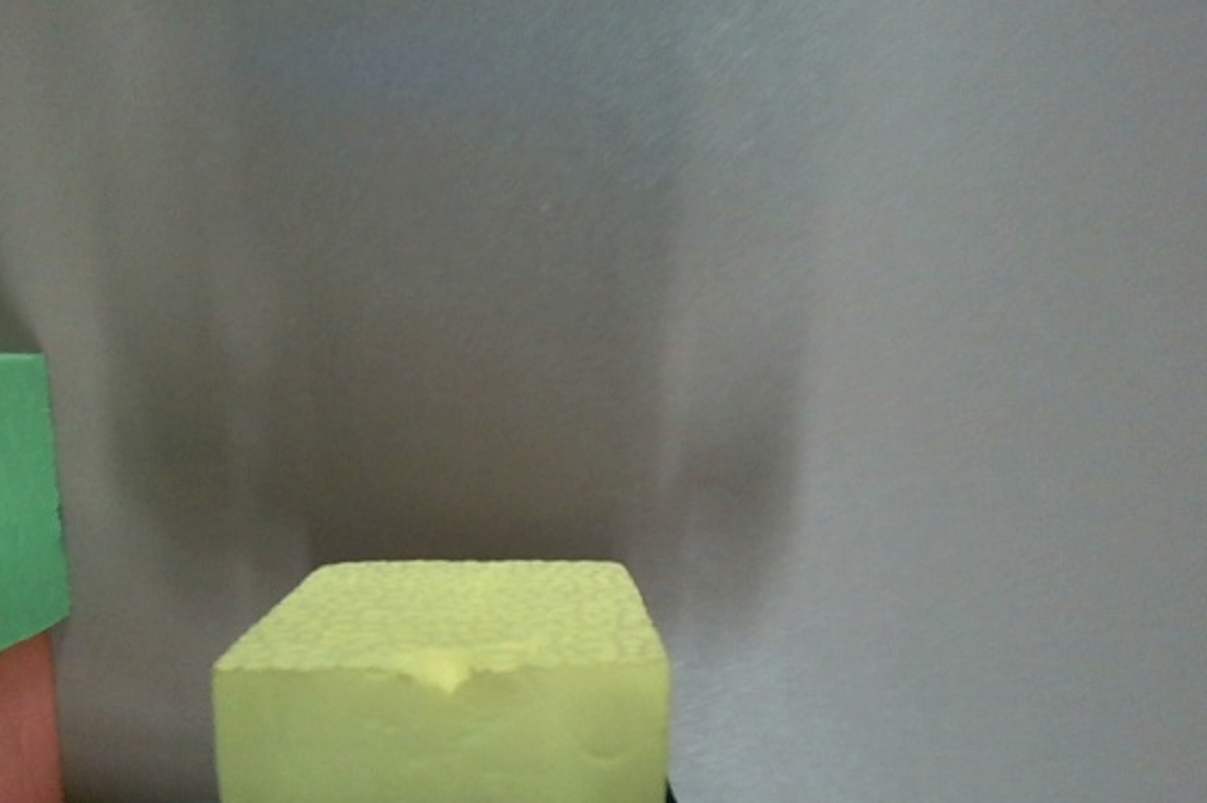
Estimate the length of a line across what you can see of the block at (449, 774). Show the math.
True span ≈ 5.6 cm
Endpoints: (220, 774), (665, 774)
Apparent span = 665 − 220 = 445 px
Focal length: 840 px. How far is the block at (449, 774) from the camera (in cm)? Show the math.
Depth = focal length × true span / apparent span = 840 × 5.6 / 445 = 10.6 cm
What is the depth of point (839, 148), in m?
0.16
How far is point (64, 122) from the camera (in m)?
0.17
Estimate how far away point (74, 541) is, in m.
0.19
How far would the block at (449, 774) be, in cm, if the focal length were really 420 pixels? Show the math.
Depth = focal length × true span / apparent span = 420 × 5.6 / 445 = 5.3 cm
